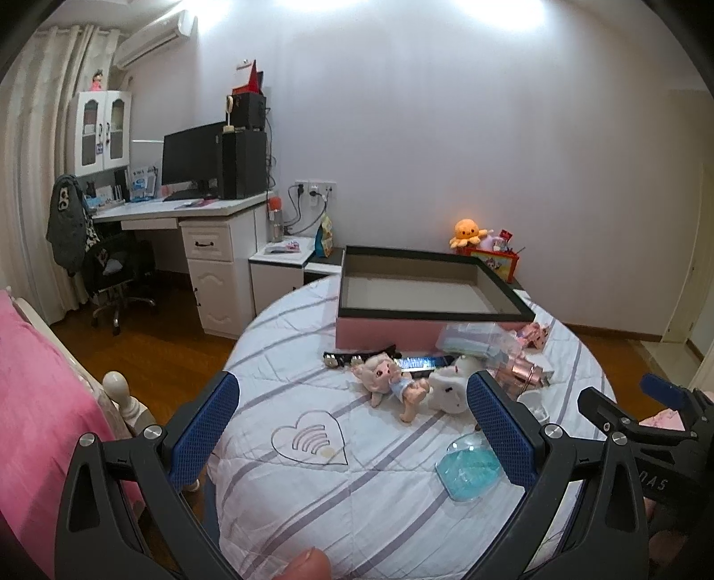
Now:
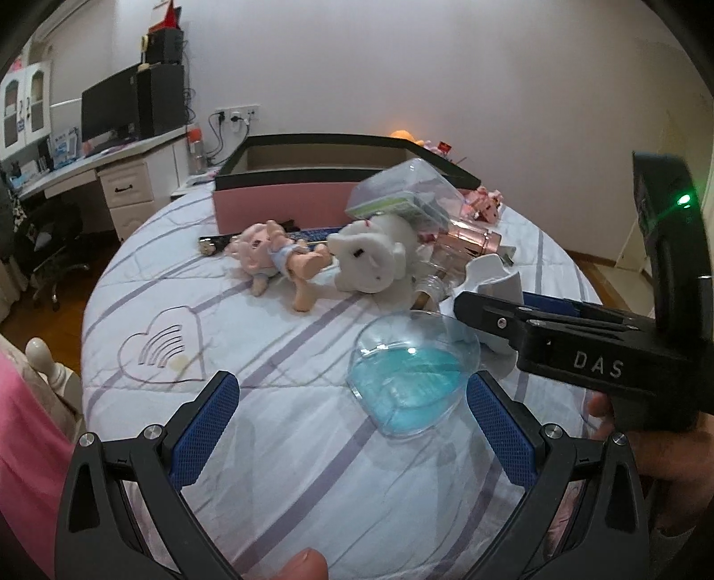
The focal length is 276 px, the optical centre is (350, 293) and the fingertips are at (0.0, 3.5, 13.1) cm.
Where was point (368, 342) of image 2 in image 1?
[449, 447]
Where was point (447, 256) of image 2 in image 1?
[503, 385]
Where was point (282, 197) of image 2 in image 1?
[389, 328]
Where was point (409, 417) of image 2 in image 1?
[468, 491]
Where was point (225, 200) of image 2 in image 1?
[346, 325]
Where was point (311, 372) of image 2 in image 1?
[414, 463]
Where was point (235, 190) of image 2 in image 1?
[356, 319]
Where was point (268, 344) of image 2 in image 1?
[387, 445]
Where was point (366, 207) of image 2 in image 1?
[452, 346]
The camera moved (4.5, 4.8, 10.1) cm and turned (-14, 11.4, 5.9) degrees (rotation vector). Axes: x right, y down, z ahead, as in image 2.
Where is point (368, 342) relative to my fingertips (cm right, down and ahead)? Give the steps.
Same point in image 1: (449, 447)
Lens distortion: too large to triangulate
Depth by eye ≈ 16.1 cm
Right of the camera = (x - centre x) * depth / focal length = (368 - 350) * 16.1 / 276 = 1.1 cm
Down from the camera = (y - centre y) * depth / focal length = (342 - 293) * 16.1 / 276 = 2.9 cm
Offset = (right, down, depth) - fingertips = (1.1, 2.9, 16.1) - (0.0, 3.5, 13.1) = (1.1, -0.6, 3.0) cm
Between the fingers? no
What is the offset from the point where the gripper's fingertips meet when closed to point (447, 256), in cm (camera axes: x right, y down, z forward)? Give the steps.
Same point in image 1: (503, 385)
Lens distortion: too large to triangulate
Depth by eye ≈ 21.3 cm
Right of the camera ≈ 7.9 cm
Down from the camera ≈ -3.0 cm
Offset = (right, down, depth) - fingertips = (7.9, -3.0, 21.3) - (0.0, 3.5, 13.1) = (7.9, -6.5, 8.2) cm
Between the fingers? no
